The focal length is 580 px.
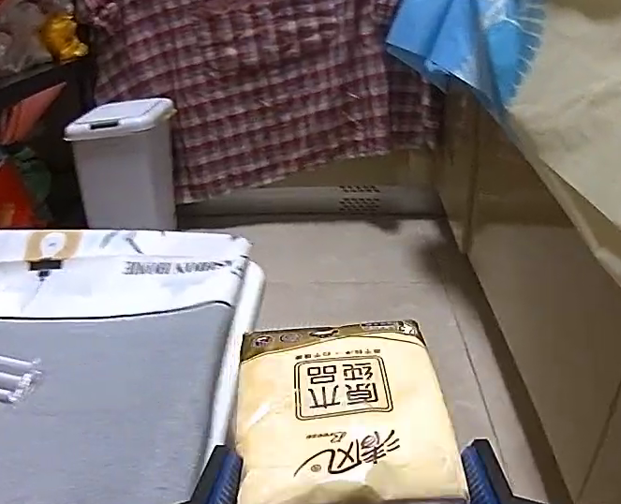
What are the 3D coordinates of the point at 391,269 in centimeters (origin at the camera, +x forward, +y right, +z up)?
(121.6, 17.1, -3.6)

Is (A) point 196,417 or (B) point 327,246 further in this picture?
(B) point 327,246

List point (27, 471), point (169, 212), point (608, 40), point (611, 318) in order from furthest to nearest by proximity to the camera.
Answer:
1. point (169, 212)
2. point (611, 318)
3. point (608, 40)
4. point (27, 471)

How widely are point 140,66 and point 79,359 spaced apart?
3.361ft

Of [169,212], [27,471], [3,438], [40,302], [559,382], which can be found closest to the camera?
[27,471]

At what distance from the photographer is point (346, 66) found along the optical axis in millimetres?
1256

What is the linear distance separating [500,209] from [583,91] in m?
0.445

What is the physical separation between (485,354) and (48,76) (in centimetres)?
99.7

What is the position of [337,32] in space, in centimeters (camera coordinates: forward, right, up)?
(122.5, 5.4, 49.4)

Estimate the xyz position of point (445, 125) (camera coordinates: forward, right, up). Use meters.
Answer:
(1.223, 0.291, 0.283)

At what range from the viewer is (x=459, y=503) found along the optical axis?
10.7 cm

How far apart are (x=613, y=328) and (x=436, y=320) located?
1.921 ft

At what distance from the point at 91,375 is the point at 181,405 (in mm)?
88

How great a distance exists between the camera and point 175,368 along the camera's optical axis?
390 millimetres

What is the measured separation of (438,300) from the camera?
3.606ft

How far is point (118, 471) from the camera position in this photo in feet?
0.989

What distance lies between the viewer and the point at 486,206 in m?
0.906

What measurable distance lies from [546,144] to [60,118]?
3.726ft

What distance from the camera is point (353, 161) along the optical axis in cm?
141.0

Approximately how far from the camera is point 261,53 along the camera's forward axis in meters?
1.253

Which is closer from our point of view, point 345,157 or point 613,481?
point 613,481

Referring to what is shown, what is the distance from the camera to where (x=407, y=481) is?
110mm

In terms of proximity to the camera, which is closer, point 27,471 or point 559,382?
point 27,471
